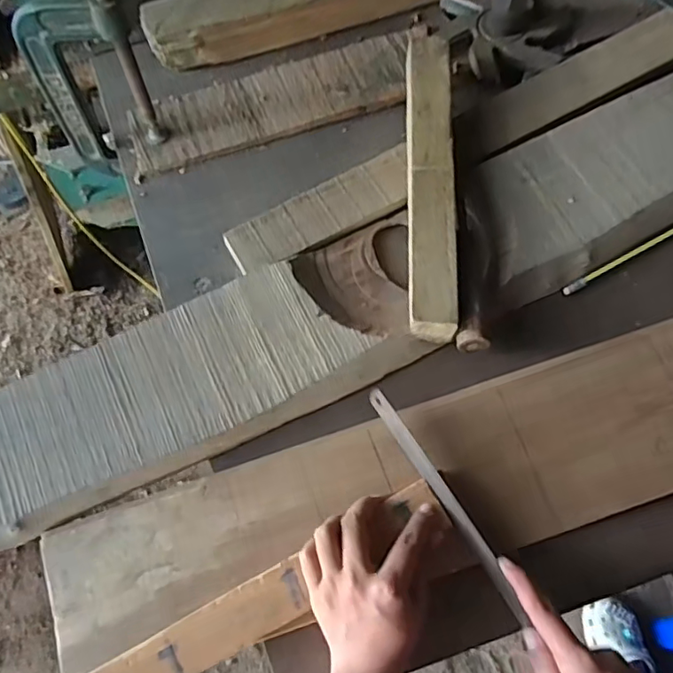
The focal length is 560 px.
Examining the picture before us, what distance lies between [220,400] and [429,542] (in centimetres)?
20.3

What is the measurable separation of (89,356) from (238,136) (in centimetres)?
27.8

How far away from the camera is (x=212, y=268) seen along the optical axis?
0.544m

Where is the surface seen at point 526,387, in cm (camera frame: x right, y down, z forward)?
(15.8, 4.5, 47.8)

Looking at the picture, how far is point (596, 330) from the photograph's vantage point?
513 mm

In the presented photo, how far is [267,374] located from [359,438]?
0.309 feet

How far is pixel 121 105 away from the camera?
24.71 inches

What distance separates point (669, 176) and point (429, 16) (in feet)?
1.042

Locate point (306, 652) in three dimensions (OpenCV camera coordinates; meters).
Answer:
(-0.022, 0.233, 0.386)

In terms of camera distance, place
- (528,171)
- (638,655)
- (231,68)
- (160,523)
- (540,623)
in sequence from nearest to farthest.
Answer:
1. (540,623)
2. (160,523)
3. (528,171)
4. (231,68)
5. (638,655)

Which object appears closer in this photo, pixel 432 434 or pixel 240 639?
pixel 240 639

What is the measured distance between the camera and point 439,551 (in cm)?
39.6

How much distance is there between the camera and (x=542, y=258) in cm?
52.7

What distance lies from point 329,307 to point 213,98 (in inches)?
10.98

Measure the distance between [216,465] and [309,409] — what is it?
0.299 ft

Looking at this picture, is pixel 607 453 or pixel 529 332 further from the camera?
pixel 529 332

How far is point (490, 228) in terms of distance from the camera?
1.789 feet

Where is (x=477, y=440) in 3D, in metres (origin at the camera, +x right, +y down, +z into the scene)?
(0.114, 0.087, 0.459)

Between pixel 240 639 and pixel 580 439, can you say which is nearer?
pixel 240 639

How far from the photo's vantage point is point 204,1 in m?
0.640

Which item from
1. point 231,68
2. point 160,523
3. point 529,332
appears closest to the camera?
point 160,523

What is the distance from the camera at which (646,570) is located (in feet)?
1.396

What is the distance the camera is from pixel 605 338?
509 millimetres
